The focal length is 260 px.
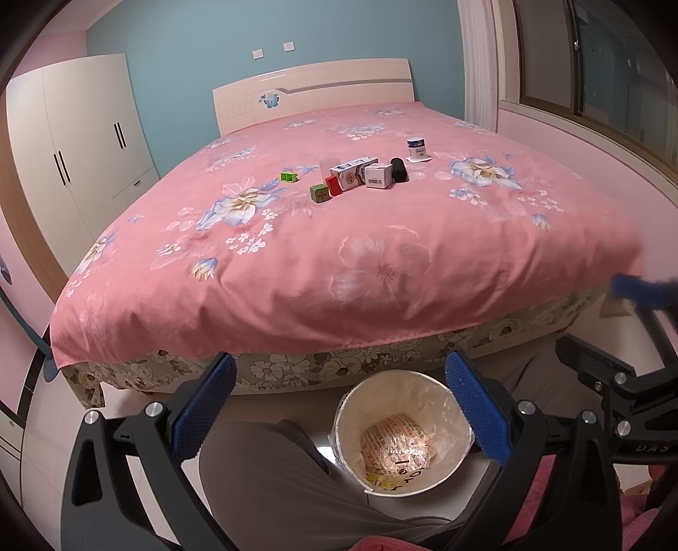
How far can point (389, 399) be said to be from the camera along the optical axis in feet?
1.81

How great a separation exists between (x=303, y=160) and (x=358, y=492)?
98.1cm

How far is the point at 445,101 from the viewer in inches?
74.72

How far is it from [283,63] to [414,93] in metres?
1.22

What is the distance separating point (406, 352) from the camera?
0.49m

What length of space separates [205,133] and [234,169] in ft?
5.93

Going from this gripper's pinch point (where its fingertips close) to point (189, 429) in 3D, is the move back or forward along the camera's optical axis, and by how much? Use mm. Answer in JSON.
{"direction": "back", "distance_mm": 66}

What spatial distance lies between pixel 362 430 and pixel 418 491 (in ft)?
0.97

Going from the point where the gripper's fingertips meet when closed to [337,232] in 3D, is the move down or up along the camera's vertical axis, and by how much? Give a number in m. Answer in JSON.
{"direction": "up", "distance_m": 0.111}

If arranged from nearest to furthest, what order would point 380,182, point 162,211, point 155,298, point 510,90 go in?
point 155,298 < point 380,182 < point 162,211 < point 510,90

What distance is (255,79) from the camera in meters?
1.67

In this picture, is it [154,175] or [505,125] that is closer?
[505,125]

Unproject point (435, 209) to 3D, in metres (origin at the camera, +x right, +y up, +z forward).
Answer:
(0.161, 0.125, 0.416)

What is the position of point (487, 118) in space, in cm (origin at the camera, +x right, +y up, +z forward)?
(124.2, 139.0, 163.5)

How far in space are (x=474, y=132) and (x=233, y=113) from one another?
200.3 cm

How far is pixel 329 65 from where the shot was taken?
1.66 meters

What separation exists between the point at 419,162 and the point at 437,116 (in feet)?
3.66

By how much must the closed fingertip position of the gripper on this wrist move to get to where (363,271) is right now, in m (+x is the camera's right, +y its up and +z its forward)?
(0.031, 0.049, 0.241)

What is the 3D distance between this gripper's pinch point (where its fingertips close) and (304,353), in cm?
29.9

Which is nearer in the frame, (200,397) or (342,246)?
(200,397)

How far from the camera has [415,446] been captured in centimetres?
58.2

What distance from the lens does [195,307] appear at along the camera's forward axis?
1.169 ft

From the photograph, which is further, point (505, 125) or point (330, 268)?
point (505, 125)

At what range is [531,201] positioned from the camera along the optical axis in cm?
43.2

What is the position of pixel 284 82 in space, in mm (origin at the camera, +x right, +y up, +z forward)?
(-503, 1728, 1723)

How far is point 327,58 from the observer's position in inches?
64.33

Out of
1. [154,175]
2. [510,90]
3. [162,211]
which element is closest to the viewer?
[162,211]
